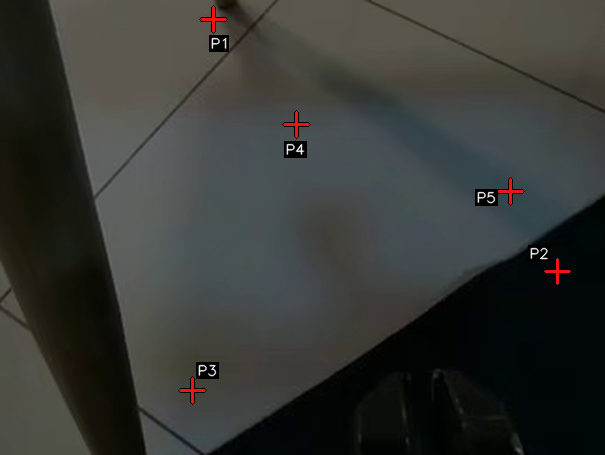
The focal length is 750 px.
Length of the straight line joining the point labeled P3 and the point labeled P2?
I'd say 38.7 centimeters.

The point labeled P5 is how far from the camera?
80.3 centimeters.

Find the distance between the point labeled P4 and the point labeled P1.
That's roughly 17.4 centimeters.

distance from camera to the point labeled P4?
Approximately 86.8 centimeters.

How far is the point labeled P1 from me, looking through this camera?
92.9 centimeters, roughly.

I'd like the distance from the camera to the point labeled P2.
Depth: 75.2 centimeters.

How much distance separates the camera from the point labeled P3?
70.9 centimeters, roughly.

